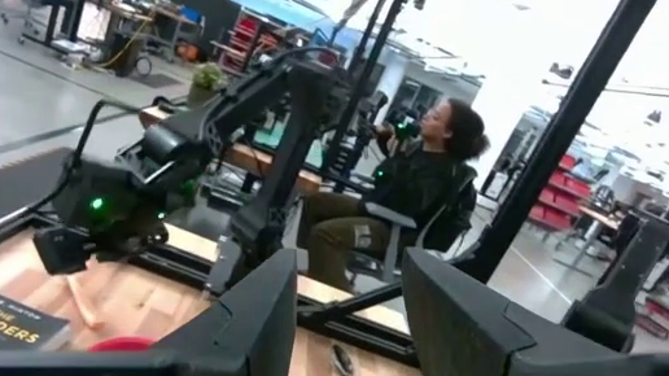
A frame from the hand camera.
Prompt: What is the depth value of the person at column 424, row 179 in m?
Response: 2.13 meters.

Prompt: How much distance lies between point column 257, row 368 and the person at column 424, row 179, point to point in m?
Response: 2.12 meters.

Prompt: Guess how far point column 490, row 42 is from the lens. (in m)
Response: 5.08 meters.

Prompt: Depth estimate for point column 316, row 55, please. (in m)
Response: 0.60 meters.

